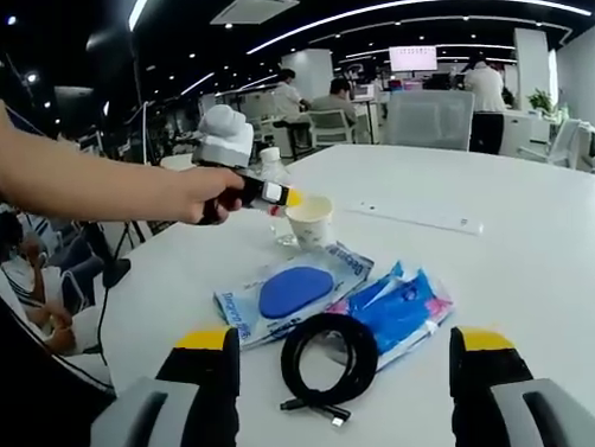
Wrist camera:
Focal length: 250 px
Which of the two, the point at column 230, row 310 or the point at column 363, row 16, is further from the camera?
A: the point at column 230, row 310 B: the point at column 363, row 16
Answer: B
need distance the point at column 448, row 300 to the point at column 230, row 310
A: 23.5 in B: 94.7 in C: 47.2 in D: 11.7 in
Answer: D
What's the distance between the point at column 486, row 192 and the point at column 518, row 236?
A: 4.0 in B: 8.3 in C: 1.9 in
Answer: B
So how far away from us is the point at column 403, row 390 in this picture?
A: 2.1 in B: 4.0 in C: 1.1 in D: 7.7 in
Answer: D
